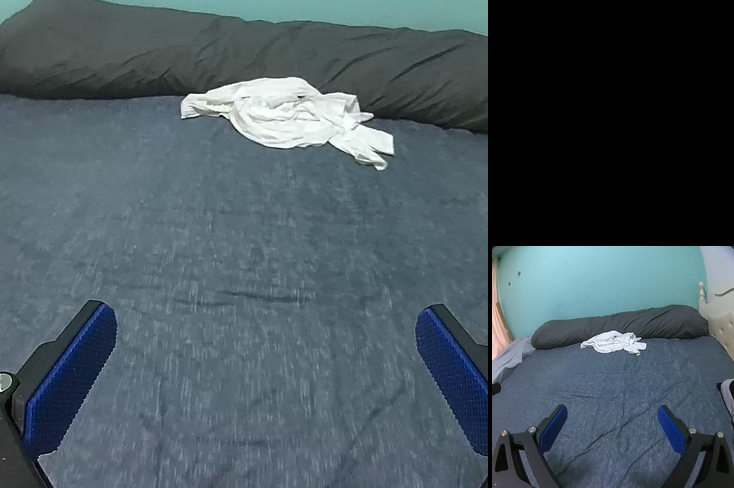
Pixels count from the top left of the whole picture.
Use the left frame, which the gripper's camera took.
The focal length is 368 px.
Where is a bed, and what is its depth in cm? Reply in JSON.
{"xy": [234, 266], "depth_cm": 54.3}
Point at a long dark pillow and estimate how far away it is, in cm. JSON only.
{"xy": [252, 58], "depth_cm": 91.5}
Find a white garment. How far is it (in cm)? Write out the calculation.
Location: (294, 117)
Edge pixels: (193, 93), (388, 133)
Size in the image = sqrt((388 - 193)^2 + (133 - 93)^2) = 199 px
Physical size: about 50.4 cm
Distance = focal length * physical size / size in the image = 368 * 50.4 / 199 = 93.2 cm
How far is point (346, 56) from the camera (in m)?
0.939
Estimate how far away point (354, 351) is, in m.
0.446
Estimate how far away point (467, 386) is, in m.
0.076
